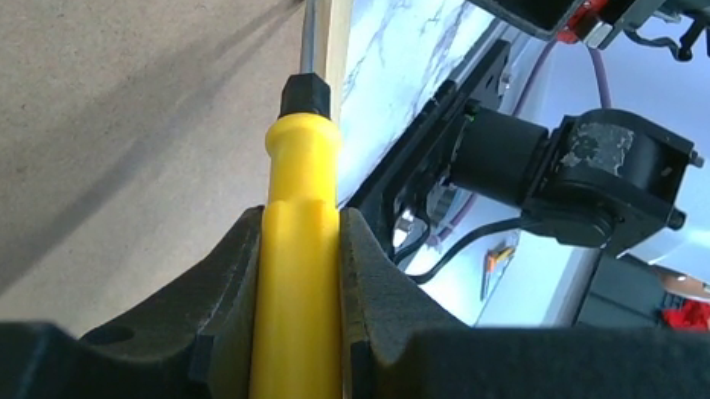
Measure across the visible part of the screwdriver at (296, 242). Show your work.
Real span ~ 1.5 cm
Edge pixels: (261, 242), (337, 242)
Apparent span = 337 - 261 = 76 px
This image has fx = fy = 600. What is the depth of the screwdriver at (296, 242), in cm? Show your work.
Distance from the camera = focal length * real span / apparent span = 600 * 1.5 / 76 = 11.8 cm
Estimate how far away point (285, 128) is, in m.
0.142
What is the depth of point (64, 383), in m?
0.032
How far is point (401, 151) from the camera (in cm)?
37.4
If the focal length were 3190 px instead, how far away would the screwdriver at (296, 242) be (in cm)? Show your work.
Distance from the camera = focal length * real span / apparent span = 3190 * 1.5 / 76 = 63.0 cm
